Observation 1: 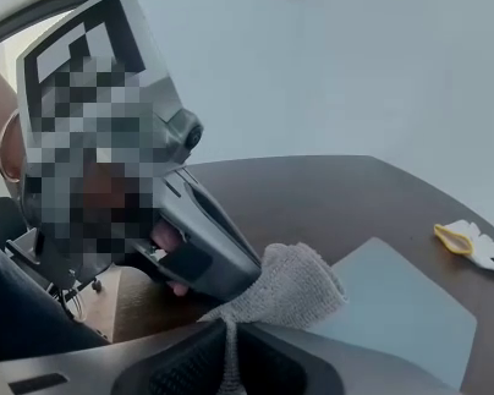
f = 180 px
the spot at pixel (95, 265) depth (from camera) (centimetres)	9
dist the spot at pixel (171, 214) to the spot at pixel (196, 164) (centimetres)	40
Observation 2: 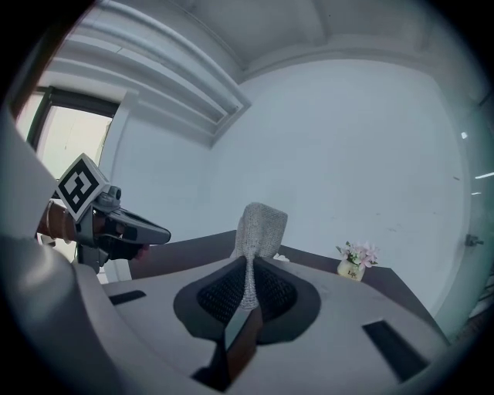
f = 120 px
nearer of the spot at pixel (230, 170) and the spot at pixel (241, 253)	spot at pixel (241, 253)
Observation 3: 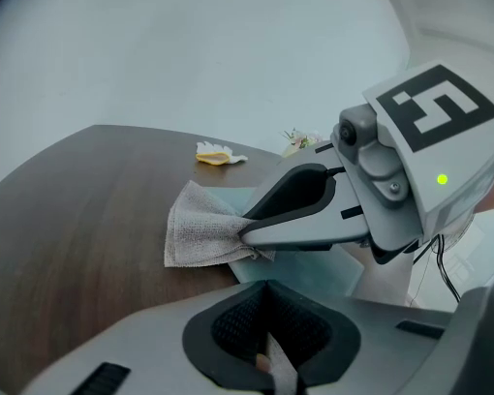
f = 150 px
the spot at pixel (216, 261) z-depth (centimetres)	12
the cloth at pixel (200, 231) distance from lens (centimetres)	13
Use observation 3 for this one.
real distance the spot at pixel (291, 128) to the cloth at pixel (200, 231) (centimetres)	85
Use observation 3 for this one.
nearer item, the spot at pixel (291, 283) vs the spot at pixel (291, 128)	spot at pixel (291, 283)
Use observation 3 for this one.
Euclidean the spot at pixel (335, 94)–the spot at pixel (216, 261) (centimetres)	116
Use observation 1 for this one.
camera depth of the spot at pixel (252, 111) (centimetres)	60
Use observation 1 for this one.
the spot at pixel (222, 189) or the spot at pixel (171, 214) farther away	spot at pixel (222, 189)
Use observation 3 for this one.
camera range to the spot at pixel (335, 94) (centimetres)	77
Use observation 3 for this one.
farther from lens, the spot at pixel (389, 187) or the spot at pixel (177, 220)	spot at pixel (177, 220)
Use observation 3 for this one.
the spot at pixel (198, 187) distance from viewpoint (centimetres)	15
